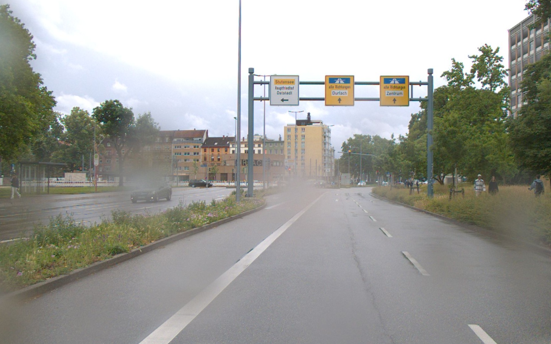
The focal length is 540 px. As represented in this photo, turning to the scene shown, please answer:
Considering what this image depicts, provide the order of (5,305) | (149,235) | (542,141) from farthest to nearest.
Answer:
(542,141), (149,235), (5,305)

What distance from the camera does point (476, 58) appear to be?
58.8m

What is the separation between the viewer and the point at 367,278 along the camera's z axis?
329 inches

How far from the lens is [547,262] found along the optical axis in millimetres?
10210

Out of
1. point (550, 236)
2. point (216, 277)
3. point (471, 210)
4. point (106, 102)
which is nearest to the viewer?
point (216, 277)

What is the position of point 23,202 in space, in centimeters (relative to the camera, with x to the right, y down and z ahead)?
(-1617, 186, 3494)

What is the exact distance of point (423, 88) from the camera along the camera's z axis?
31.4 metres

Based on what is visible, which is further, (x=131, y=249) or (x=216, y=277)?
(x=131, y=249)

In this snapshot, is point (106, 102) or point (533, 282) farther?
point (106, 102)

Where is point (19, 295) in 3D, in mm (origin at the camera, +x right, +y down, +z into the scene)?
(-2914, 1337, 6188)

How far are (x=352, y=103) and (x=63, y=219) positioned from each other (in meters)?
23.3

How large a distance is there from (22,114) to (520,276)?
131ft

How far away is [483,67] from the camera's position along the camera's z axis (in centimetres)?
5861

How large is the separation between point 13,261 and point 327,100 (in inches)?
1006

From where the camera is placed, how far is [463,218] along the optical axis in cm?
1898

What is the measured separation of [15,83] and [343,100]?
1188 inches

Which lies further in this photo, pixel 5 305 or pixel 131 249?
pixel 131 249

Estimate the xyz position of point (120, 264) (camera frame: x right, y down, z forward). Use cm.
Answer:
(-253, 144, 883)

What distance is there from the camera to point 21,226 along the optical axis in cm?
819

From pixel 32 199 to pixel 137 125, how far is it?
1339 inches

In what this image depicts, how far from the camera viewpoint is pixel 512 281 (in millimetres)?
8030

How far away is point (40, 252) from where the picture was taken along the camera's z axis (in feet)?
27.6

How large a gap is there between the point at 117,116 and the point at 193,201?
5250 centimetres
